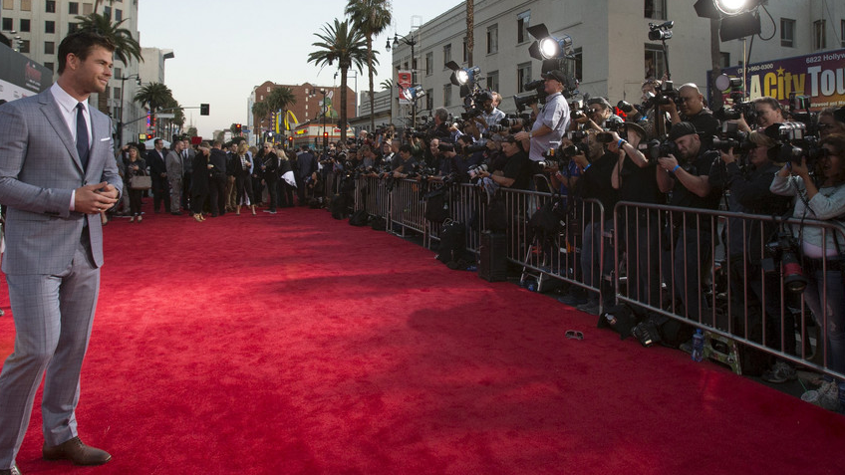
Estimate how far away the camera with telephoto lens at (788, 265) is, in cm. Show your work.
Opposite edges: (779, 232), (795, 293)
Real span ~ 38.4 cm
Span in the image = sqrt((795 - 779)**2 + (293 - 232)**2) = 63 px
Focal length ~ 590 px
Distance from the camera = focal length * real span / span in the image = 590 * 38.4 / 63 = 359.6 cm
